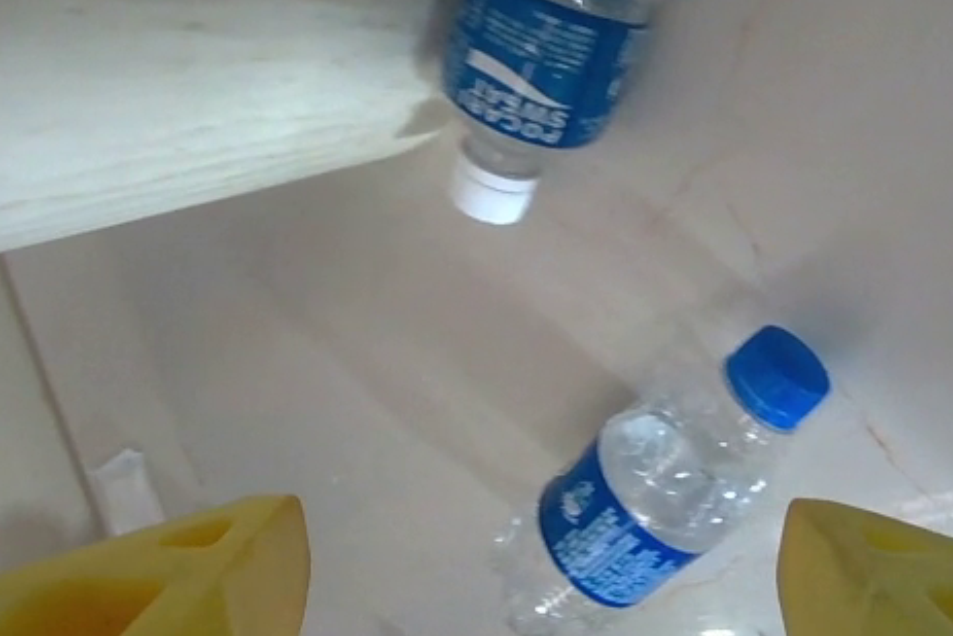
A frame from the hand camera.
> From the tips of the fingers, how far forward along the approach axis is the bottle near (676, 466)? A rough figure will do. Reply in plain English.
Along the tool axis, the bottle near (676, 466) sits beyond the tool tip by 14 centimetres.
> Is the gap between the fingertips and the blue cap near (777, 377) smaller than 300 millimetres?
yes
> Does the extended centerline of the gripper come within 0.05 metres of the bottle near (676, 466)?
no
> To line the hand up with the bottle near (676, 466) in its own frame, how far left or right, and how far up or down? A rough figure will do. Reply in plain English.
To line the gripper up with the bottle near (676, 466) in its own frame, it should move 4 centimetres right and 11 centimetres down.
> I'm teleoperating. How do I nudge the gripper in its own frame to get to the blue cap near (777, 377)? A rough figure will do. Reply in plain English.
The hand-frame displacement from the fingertips to the blue cap near (777, 377) is 7 centimetres right, 8 centimetres down and 14 centimetres forward.
